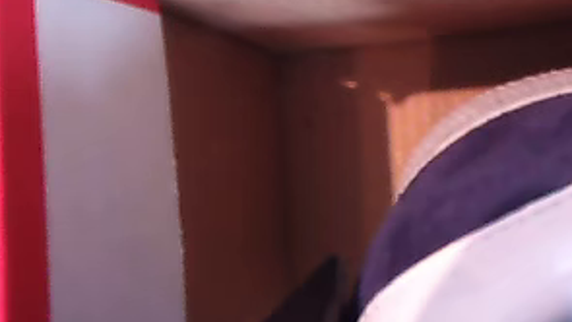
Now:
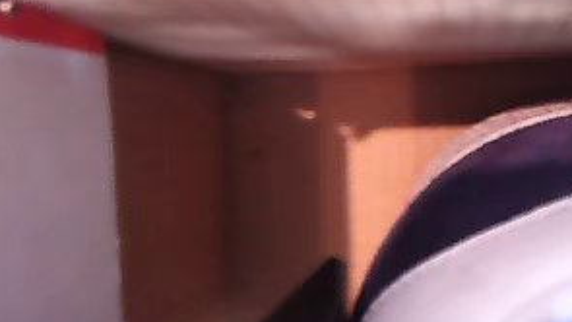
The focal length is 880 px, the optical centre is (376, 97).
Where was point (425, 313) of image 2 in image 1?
moved
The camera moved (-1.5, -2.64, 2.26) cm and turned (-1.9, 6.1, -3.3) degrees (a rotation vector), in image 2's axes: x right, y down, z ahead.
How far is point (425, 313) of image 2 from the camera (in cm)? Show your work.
In image 1: it moved, so can't triangulate
Depth by eye ≈ 8.8 cm
